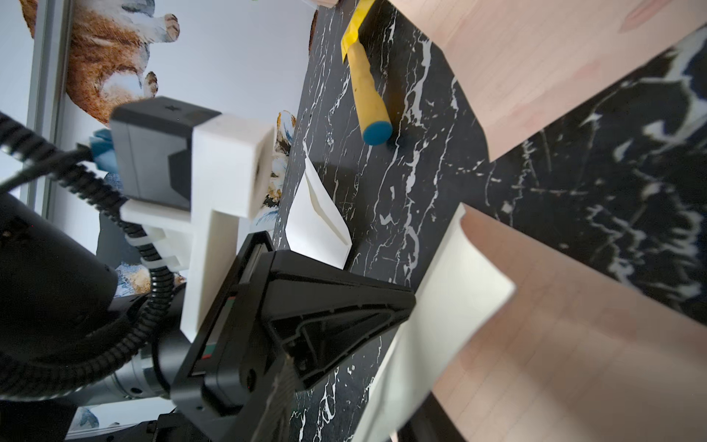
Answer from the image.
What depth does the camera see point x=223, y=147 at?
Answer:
Maybe 7.2 centimeters.
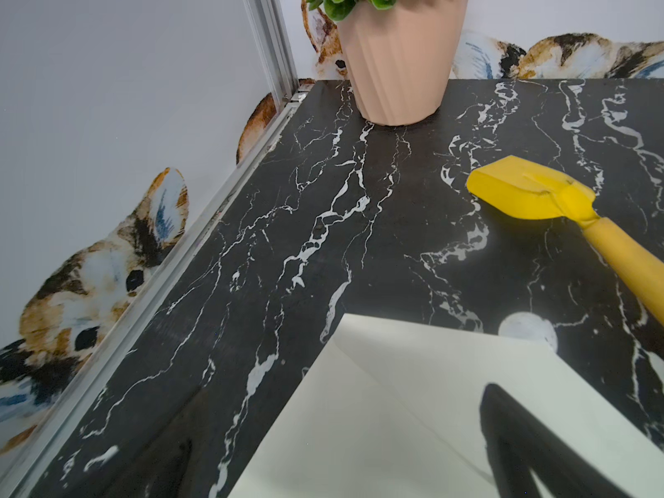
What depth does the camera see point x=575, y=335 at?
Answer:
Maybe 16.7 centimeters.
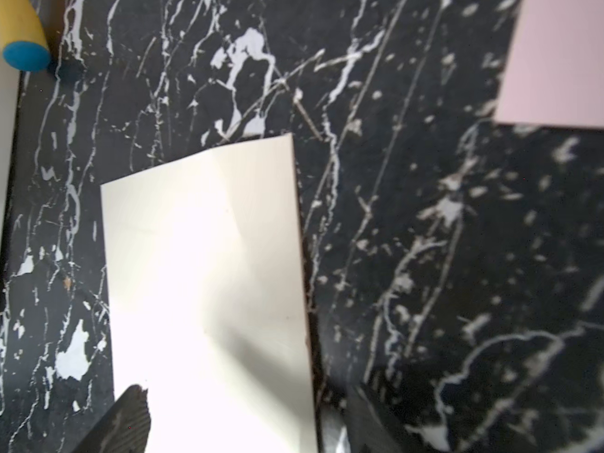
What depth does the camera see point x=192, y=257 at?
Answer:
Maybe 12.7 centimeters.
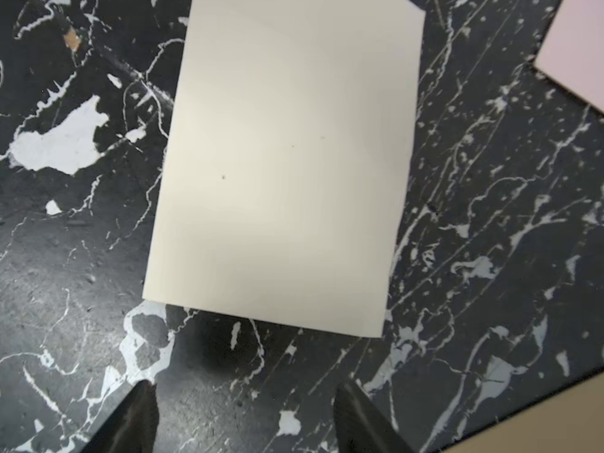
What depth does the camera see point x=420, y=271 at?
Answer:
Maybe 15.3 centimeters.
